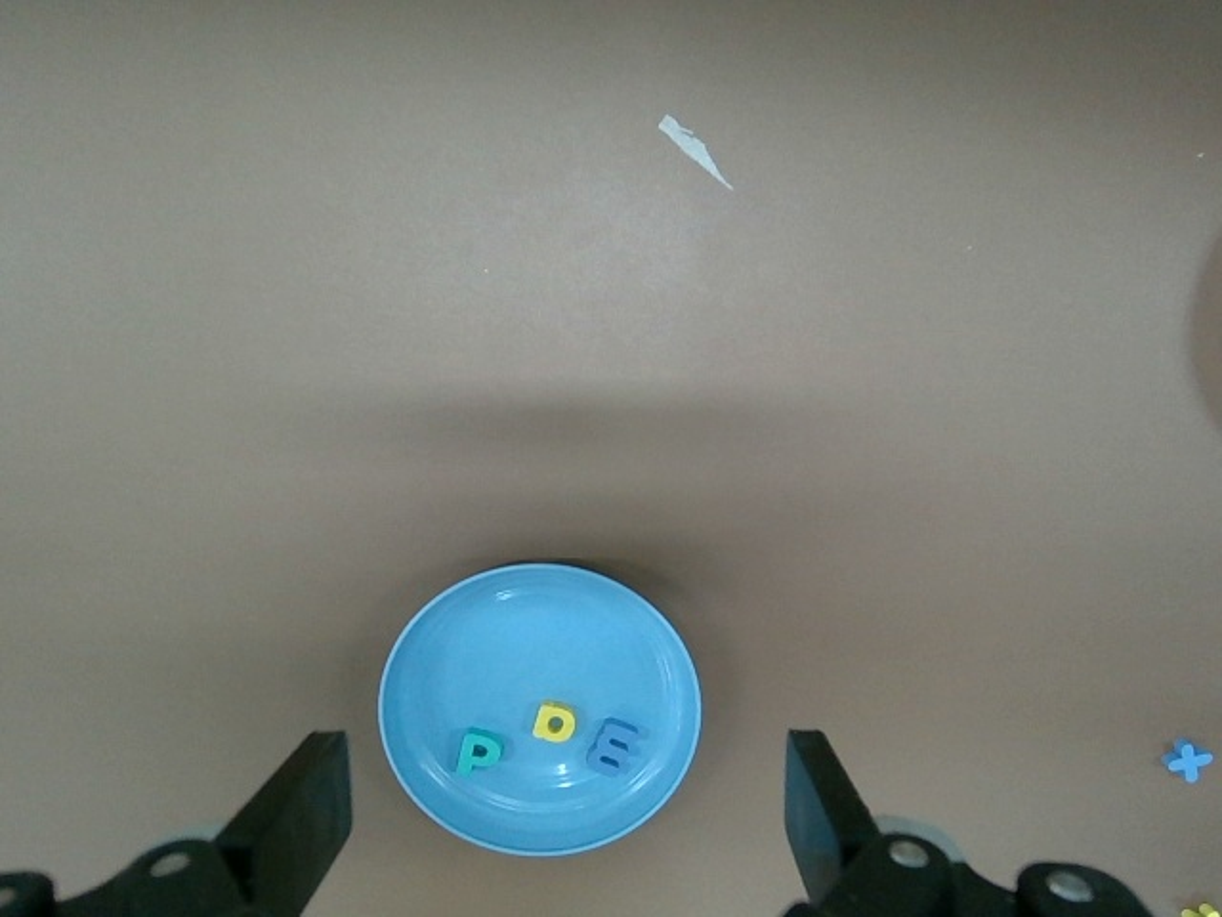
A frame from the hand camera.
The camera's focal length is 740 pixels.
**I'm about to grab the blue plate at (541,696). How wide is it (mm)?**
196 mm

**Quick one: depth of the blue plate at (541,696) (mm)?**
473 mm

